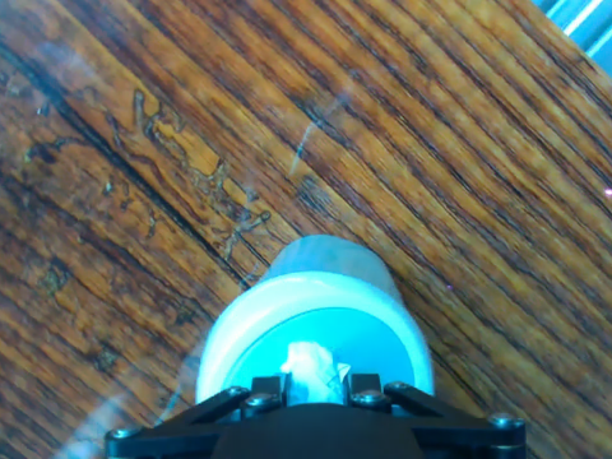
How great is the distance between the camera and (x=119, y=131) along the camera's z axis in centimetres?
42.4

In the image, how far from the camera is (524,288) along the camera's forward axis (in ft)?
1.381

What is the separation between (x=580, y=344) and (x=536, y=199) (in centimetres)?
11.8

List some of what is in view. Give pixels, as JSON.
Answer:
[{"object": "garbage", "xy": [311, 367]}]

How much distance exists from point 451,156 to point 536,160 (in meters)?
0.058

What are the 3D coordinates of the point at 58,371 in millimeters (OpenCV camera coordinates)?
(-203, 116, 483)

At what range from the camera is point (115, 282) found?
0.456 m

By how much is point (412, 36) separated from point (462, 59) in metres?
0.037

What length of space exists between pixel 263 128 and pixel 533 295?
0.764 ft

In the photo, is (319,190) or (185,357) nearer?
(319,190)

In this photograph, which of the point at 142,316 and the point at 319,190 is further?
the point at 142,316

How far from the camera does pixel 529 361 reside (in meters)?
0.435

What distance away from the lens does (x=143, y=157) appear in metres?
0.427

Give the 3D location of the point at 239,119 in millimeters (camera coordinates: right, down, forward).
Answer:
(-48, -79, 412)

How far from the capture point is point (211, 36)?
0.400m

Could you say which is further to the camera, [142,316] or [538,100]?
[142,316]

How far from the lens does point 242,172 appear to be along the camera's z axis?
1.385 feet

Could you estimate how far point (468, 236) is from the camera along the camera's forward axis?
0.416 m
